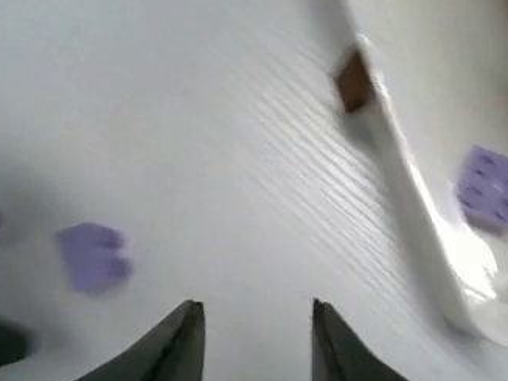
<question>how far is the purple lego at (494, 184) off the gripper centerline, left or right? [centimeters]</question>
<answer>Right by 11 centimeters</answer>
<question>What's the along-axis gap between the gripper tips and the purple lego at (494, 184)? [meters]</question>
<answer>0.13 meters</answer>
